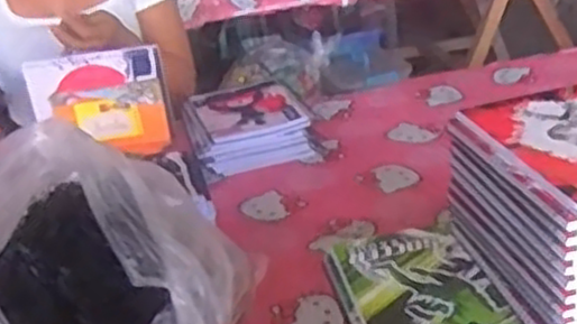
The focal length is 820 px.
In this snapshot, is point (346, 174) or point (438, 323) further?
point (346, 174)

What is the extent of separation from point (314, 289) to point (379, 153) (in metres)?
0.359

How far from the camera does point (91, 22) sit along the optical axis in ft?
4.357

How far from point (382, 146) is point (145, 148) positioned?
373 millimetres

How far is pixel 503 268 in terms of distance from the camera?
2.055 feet

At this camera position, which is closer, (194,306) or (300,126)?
(194,306)

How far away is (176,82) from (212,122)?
0.302m

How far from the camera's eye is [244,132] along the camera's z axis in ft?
3.956

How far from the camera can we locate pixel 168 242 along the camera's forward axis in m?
0.722

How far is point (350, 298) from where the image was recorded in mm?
670

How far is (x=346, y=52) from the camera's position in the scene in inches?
109.81

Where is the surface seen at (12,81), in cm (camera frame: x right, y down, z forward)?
(-51.0, -14.9, 157.3)

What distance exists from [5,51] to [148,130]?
1.361ft

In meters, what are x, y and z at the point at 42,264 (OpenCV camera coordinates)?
(-0.228, 0.095, 0.779)

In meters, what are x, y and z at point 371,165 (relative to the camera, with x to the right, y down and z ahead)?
(0.118, 0.005, 1.164)

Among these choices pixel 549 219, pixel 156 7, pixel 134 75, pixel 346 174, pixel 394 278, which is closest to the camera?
pixel 549 219

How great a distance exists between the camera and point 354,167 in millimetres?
1163

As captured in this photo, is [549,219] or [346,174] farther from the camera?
[346,174]

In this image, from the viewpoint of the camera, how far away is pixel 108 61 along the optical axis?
4.211ft

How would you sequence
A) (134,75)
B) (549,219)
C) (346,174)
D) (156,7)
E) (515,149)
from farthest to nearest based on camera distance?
(156,7), (134,75), (346,174), (515,149), (549,219)

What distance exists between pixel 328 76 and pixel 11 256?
203.8cm

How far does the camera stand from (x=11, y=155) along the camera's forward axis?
0.849 meters

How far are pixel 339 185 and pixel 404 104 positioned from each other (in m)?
0.272
